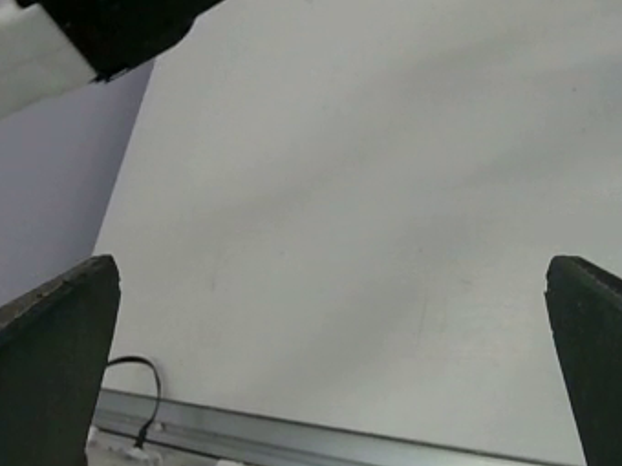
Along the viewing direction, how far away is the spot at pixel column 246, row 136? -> About 31.1 in.
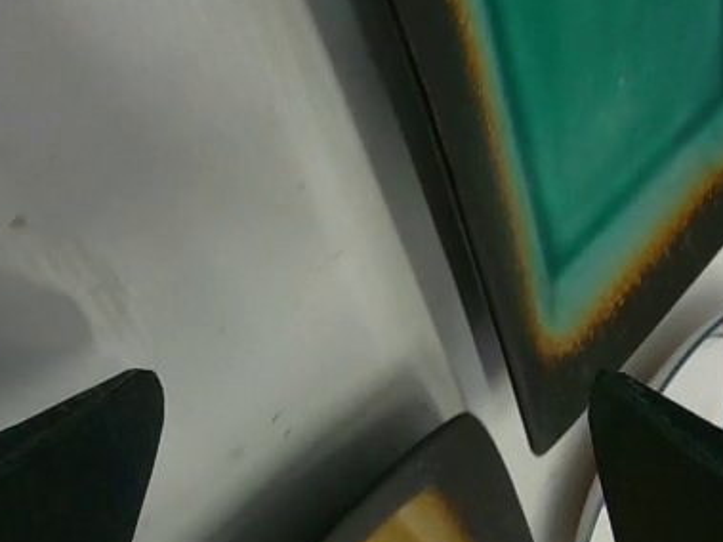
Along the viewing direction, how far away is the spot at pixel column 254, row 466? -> About 7.8 in.
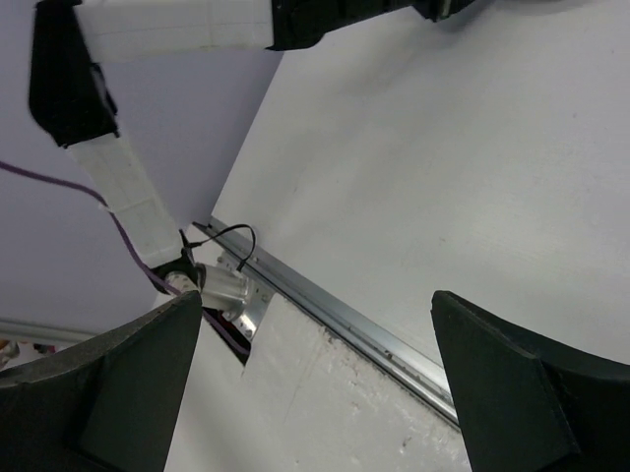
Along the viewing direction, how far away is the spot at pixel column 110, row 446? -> About 3.3 in.
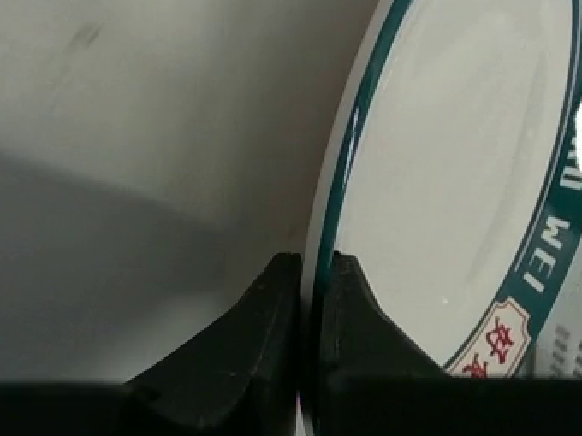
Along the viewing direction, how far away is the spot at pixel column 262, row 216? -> About 6.0 in.
